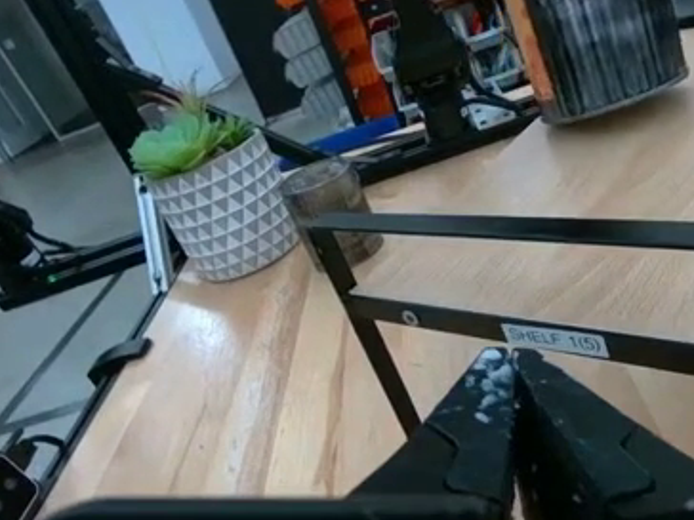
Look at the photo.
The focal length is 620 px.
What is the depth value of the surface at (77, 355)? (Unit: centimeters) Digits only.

309.0

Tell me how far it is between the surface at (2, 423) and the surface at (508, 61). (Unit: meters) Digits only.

2.547

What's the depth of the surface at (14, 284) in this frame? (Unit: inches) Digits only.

35.7

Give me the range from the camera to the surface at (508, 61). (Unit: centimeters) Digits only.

246.5

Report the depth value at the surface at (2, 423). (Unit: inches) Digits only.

107.8

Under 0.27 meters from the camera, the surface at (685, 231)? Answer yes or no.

Yes.

